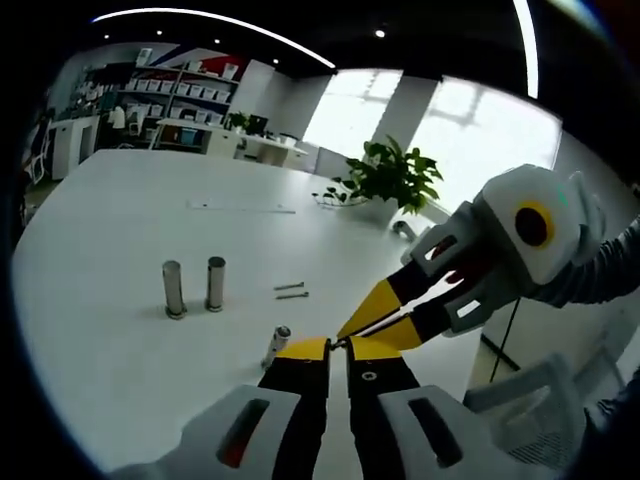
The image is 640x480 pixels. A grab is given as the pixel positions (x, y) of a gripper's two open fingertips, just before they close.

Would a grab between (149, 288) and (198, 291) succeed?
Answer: Yes

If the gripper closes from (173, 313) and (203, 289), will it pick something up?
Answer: No

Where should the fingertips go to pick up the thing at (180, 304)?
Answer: [[155, 290], [191, 288]]

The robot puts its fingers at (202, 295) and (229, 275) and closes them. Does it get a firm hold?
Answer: Yes

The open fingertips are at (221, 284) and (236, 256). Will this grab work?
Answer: No

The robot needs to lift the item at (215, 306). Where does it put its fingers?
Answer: [[197, 281], [232, 286]]

